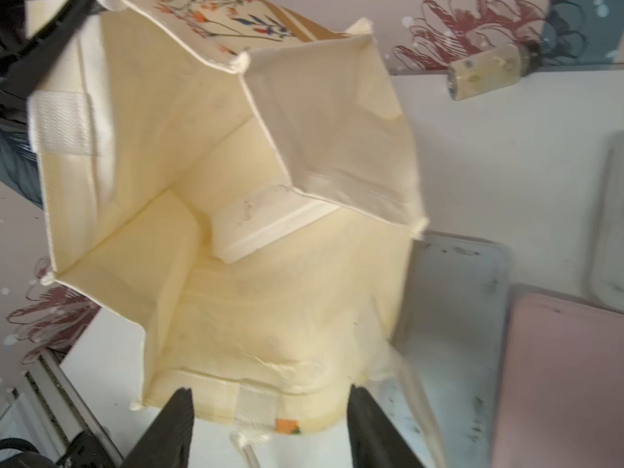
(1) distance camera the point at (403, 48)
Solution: About 59.9 centimetres.
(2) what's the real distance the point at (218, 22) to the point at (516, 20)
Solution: Around 52.3 centimetres, point to point.
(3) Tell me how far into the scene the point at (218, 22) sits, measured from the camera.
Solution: That's 16.5 centimetres.
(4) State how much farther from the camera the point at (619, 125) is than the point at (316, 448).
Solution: About 9.4 centimetres.
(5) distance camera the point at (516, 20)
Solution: About 50.2 centimetres.
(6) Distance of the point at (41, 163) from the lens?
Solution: I'd say 17.4 centimetres.
